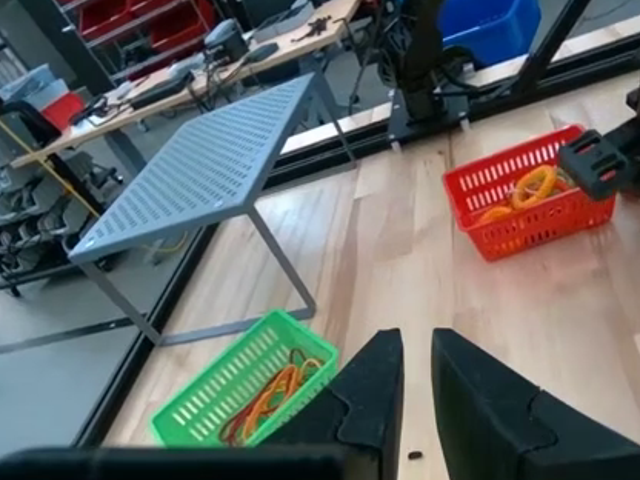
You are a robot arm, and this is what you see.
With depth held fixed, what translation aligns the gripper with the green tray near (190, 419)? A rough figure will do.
left 18 centimeters / down 23 centimeters
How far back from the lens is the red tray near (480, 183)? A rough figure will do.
53 centimeters
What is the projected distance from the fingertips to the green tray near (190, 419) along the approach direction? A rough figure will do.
28 centimeters
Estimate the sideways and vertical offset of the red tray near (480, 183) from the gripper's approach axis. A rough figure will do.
right 10 centimeters / down 4 centimeters
